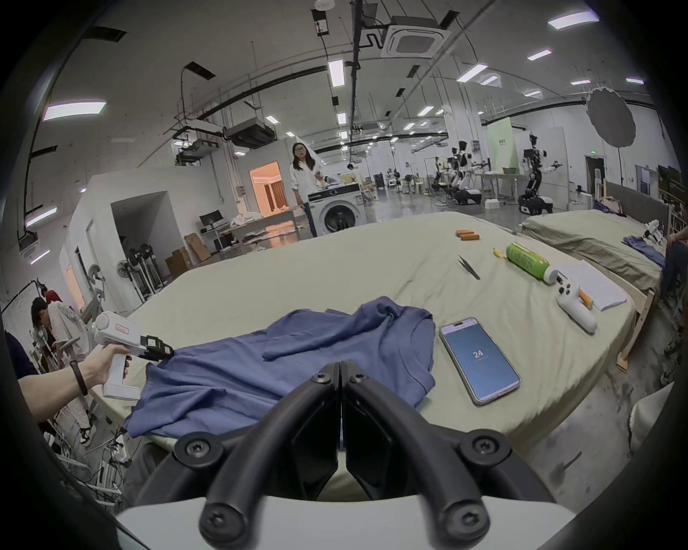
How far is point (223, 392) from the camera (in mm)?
276

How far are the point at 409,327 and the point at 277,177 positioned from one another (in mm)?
7569

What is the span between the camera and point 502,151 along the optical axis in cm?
339.6

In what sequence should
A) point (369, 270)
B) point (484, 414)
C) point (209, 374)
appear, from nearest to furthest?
point (484, 414) → point (209, 374) → point (369, 270)

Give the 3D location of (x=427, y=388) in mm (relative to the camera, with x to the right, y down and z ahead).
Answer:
(102, 138, 211)

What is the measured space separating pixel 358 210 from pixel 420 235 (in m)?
1.49

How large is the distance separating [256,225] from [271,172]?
5.43 meters

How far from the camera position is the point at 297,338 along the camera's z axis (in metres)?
0.38

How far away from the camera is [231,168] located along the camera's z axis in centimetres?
578.7

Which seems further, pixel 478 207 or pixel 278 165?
pixel 278 165

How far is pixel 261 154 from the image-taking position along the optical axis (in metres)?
6.04

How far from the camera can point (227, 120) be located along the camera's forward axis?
4.94 m

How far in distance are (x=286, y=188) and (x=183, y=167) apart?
11.976 ft

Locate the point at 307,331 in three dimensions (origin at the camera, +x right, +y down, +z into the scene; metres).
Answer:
(-0.072, 0.110, 0.384)

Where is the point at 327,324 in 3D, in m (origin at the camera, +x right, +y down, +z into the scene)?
(-0.033, 0.097, 0.392)

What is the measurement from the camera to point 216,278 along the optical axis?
935 mm

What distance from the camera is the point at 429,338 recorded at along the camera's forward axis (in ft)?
0.95

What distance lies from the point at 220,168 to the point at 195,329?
24.111 feet

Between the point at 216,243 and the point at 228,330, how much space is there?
6439mm

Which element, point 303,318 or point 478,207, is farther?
point 478,207

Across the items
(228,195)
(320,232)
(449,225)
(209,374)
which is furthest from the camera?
(228,195)

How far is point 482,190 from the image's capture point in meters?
4.09

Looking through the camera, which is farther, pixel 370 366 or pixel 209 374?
pixel 209 374
